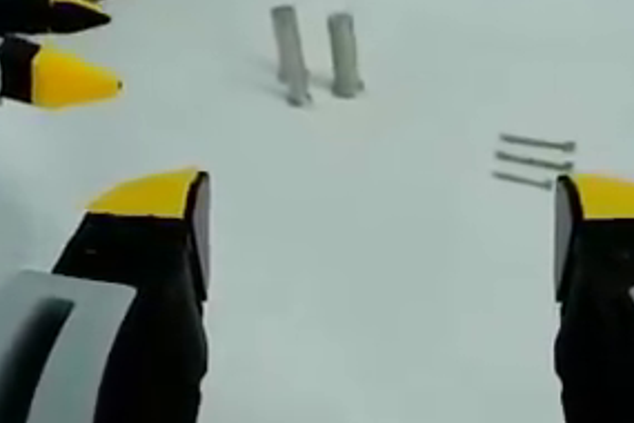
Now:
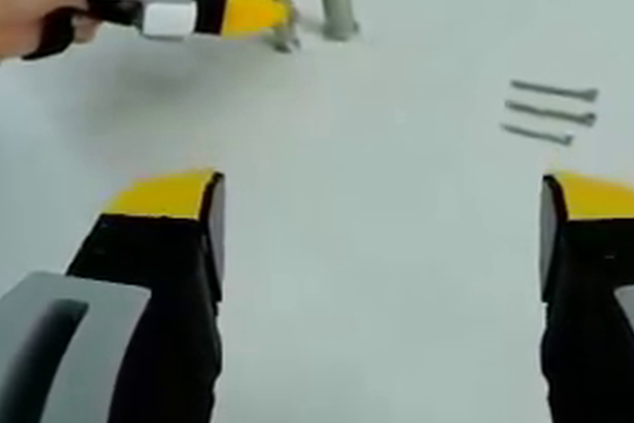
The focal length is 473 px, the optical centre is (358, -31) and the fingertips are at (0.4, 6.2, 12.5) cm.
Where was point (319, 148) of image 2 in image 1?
[330, 191]
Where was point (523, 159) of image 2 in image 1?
[512, 202]
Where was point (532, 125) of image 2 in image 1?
[519, 172]
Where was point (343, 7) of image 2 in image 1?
[351, 68]
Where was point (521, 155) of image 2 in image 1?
[510, 199]
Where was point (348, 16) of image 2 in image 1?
[354, 76]
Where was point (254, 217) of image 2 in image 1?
[257, 259]
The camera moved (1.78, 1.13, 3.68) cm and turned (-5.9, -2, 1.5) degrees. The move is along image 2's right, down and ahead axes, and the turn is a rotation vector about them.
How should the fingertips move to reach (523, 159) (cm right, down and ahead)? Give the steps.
Match in image 1: (512, 202)
Lens distortion: too large to triangulate
Depth by eye ≈ 21.3 cm
Right of the camera ≈ 8.2 cm
Down from the camera ≈ 9.5 cm
Offset = (right, down, depth) - fingertips = (8.2, 9.5, 21.3) - (0.4, 6.2, 12.5) = (7.8, 3.3, 8.8) cm
Would the fingertips close on that exact spot? no
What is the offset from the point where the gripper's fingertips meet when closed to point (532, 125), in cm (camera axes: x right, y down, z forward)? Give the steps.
Match in image 1: (519, 172)
Lens distortion: too large to triangulate
Depth by eye ≈ 23.3 cm
Right of the camera ≈ 9.4 cm
Down from the camera ≈ 8.4 cm
Offset = (right, down, depth) - fingertips = (9.4, 8.4, 23.3) - (0.4, 6.2, 12.5) = (9.0, 2.2, 10.8) cm
Would the fingertips close on that exact spot? no
